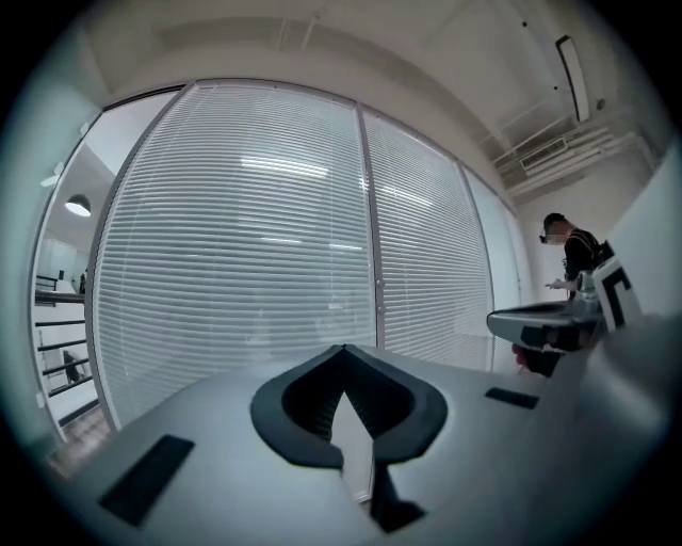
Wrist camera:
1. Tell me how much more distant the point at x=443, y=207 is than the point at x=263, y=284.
44.0 cm
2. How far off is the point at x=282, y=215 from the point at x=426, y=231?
67.5 cm
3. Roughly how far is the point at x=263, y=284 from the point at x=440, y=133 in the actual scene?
199.0 cm
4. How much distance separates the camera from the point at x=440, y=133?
115.6 cm
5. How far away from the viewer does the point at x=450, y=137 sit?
125.0 cm
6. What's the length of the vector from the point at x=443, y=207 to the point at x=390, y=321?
79.6 cm
